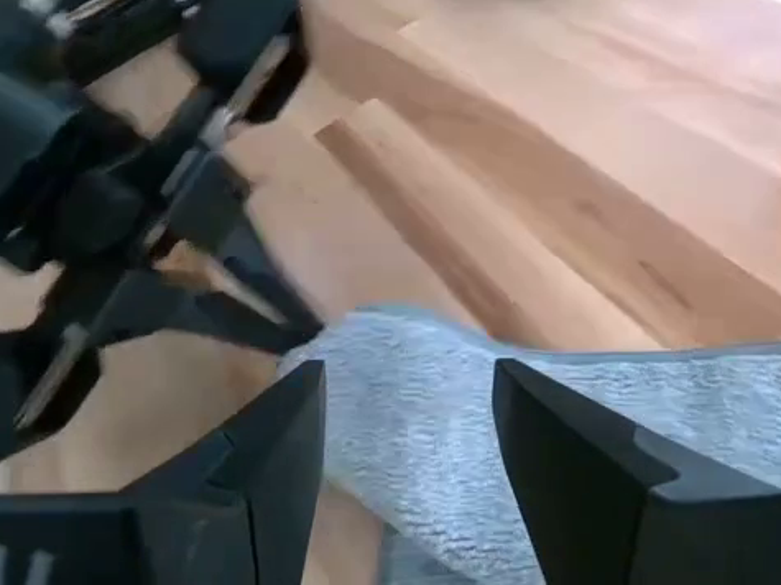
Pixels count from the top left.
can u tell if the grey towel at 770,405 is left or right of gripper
Looks like right.
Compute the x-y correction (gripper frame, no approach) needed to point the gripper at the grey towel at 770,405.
Shift 11.5 centimetres right and 3.5 centimetres down.
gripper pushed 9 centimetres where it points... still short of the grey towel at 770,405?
No.
